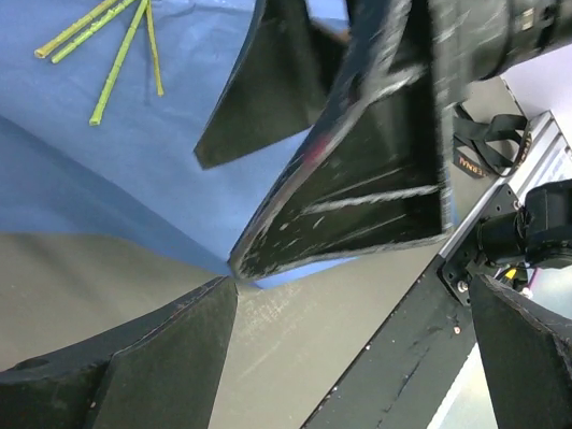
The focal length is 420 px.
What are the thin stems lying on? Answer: The blue sheet
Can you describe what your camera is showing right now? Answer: I see a blue sheet on a pale surface with several thin yellow-green stems on it, a dark gripper-like part in the foreground, and a black strap and other equipment off to the right.
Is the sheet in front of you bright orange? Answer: No, it's blue.
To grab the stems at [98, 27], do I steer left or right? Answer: Left, that's it.
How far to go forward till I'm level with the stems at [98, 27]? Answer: 25.9 centimetres in the pointing direction.
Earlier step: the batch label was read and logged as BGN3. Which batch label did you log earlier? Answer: BGN3
